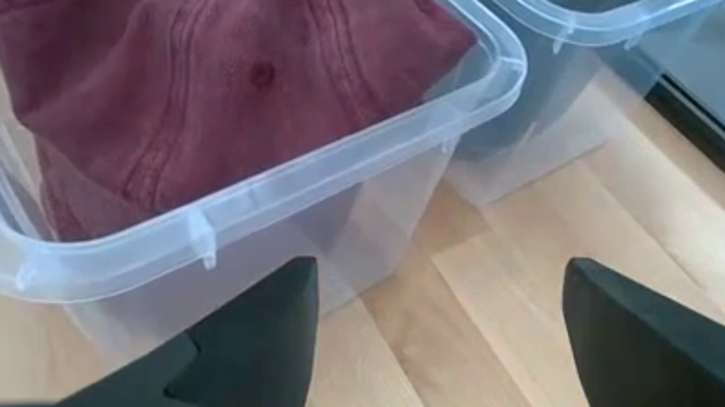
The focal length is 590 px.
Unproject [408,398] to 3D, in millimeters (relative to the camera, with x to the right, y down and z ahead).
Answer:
(22, 91, 280)

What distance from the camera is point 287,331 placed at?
8.1 cm

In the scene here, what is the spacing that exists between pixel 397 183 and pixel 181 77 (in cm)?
8.6

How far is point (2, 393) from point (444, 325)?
0.198 m

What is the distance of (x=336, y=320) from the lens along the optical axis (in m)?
0.301

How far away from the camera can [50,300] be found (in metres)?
0.140

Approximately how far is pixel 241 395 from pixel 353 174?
109mm

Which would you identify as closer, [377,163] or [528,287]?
[377,163]

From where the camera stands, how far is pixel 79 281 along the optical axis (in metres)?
0.138

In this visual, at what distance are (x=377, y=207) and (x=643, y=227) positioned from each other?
21.2 centimetres

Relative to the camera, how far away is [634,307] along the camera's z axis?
81 mm

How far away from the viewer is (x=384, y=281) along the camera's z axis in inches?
12.54

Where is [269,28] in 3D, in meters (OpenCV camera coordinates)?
(-0.030, -0.057, 0.195)

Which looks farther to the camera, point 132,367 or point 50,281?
point 50,281

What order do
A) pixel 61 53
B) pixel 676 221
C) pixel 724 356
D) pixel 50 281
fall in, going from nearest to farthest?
pixel 724 356
pixel 50 281
pixel 61 53
pixel 676 221

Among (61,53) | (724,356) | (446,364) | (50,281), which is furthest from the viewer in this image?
(446,364)

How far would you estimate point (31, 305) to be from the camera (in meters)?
0.284

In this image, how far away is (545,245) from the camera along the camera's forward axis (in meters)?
0.347

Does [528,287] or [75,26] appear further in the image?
[528,287]

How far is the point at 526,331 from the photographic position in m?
0.311

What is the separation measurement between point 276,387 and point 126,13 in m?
0.182

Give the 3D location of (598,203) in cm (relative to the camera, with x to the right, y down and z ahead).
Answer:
(15.1, 0.0, 37.3)

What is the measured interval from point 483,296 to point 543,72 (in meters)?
0.125
